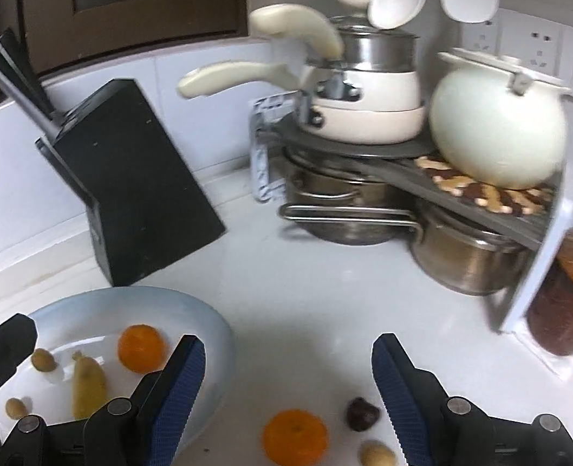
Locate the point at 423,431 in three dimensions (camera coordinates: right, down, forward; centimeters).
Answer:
(3.4, 4.8, 6.6)

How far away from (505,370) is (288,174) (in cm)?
35.1

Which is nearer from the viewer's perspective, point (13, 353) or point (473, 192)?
point (13, 353)

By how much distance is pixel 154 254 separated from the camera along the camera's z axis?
387 mm

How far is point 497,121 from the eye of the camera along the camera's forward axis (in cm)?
25.2

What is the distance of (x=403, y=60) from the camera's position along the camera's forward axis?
13.31 inches

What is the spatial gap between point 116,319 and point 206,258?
0.143m

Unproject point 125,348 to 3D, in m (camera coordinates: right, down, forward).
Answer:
(-0.145, 0.102, 0.262)

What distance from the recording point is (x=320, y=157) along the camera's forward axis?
1.278 feet

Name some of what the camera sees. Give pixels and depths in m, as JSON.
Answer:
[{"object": "banana", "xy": [89, 389], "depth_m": 0.232}, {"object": "white kettle", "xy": [496, 129], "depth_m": 0.255}, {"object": "pale blue oval plate", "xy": [206, 312], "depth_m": 0.312}, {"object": "black knife block", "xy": [131, 182], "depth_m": 0.325}, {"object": "dark plum", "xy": [362, 414], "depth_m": 0.225}]

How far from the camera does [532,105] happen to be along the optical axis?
0.753 ft

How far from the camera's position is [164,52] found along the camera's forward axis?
1.294 ft

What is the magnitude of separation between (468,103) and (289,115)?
0.260 meters

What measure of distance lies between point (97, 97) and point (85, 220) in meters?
0.192

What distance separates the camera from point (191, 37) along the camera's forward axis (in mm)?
446

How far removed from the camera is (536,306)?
0.284 m

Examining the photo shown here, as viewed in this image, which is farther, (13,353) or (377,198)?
(377,198)

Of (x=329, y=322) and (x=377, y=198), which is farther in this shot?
(x=377, y=198)
